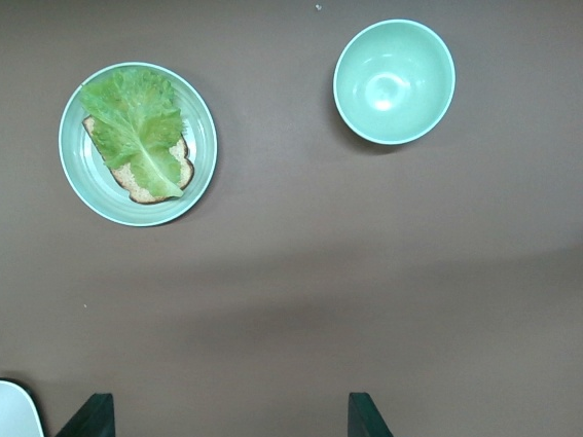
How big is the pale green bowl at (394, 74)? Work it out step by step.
True size: about 13.5 cm
Edge pixels: (352, 39), (436, 123)
Size in the image = sqrt((436 - 352)^2 + (123 - 39)^2) = 119 px
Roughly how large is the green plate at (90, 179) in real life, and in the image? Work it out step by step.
True size: about 19.9 cm
Edge pixels: (137, 62), (137, 225)
Size in the image = 225 - 62 = 163 px
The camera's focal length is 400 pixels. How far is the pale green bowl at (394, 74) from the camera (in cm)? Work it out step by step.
Depth = focal length * true size / size in the image = 400 * 13.5 / 119 = 45.4 cm
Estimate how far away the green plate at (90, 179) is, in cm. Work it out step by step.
Depth = focal length * true size / size in the image = 400 * 19.9 / 163 = 48.8 cm
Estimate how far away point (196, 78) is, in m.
0.50
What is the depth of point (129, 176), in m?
0.51
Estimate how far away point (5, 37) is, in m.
0.51
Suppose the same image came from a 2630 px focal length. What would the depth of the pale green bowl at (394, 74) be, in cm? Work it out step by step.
Depth = focal length * true size / size in the image = 2630 * 13.5 / 119 = 298.4 cm
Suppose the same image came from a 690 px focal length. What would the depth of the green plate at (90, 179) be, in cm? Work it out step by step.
Depth = focal length * true size / size in the image = 690 * 19.9 / 163 = 84.2 cm
